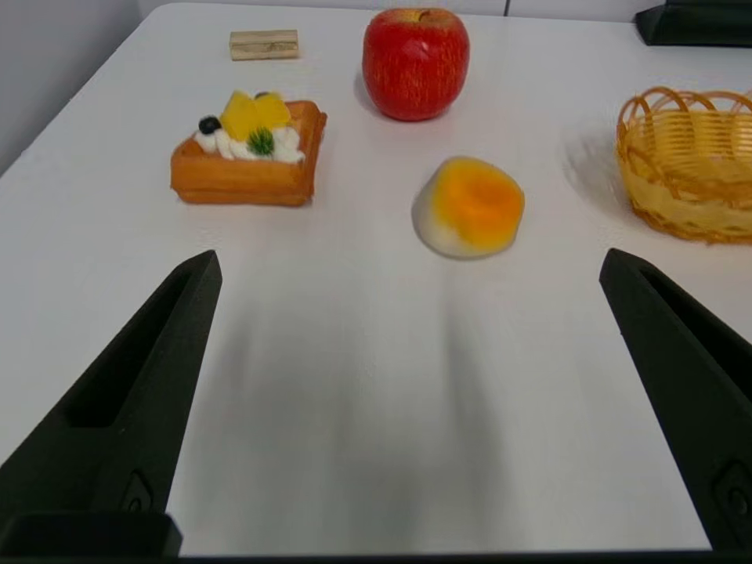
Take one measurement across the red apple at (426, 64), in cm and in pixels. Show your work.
Real span ≈ 7.4 cm
Endpoints: (363, 64), (468, 64)
Apparent span = 468 − 363 = 105 px
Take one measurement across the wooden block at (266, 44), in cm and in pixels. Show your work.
Real span ≈ 6.0 cm
Endpoints: (229, 46), (297, 43)
Apparent span = √((297 − 229)² + (46 − 43)²) = 68 px
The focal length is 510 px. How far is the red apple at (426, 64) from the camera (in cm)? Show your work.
Depth = focal length × real span ÷ apparent span = 510 × 7.4 ÷ 105 = 35.9 cm
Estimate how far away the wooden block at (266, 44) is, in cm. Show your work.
Depth = focal length × real span ÷ apparent span = 510 × 6.0 ÷ 68 = 45.0 cm
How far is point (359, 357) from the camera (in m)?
0.241
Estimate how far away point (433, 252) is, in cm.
29.1
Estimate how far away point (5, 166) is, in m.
0.342
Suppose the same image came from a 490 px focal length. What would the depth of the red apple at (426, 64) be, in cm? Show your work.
Depth = focal length × real span ÷ apparent span = 490 × 7.4 ÷ 105 = 34.5 cm
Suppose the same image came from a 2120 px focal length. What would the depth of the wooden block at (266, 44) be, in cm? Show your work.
Depth = focal length × real span ÷ apparent span = 2120 × 6.0 ÷ 68 = 187.1 cm
